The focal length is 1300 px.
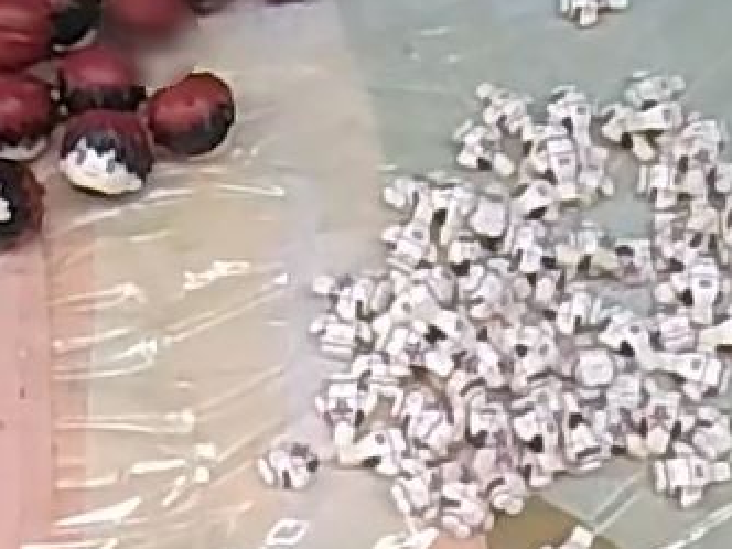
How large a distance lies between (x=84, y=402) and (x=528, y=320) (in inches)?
3.91

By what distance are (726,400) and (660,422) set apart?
1.8 cm

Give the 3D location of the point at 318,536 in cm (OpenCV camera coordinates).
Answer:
(-1.0, 5.5, 27.0)

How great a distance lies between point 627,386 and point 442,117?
0.08 m

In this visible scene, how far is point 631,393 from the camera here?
28.3cm

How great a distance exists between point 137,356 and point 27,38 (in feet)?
0.25

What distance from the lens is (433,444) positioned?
0.27m

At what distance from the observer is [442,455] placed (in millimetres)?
272

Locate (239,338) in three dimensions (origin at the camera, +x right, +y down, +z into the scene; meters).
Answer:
(-0.028, 0.014, 0.288)

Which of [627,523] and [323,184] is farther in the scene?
[323,184]

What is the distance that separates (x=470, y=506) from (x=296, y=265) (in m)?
0.07

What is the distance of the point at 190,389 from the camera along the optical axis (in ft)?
0.92

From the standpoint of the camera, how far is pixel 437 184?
0.985ft

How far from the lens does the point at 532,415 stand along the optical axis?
0.891 ft

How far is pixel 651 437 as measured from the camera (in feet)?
0.92

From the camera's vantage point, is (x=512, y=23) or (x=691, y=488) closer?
(x=691, y=488)

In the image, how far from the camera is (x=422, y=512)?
270mm

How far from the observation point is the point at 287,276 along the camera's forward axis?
295 mm

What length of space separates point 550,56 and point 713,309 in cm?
7.7

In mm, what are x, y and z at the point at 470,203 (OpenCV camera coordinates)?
(24, -16, 295)

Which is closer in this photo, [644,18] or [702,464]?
[702,464]
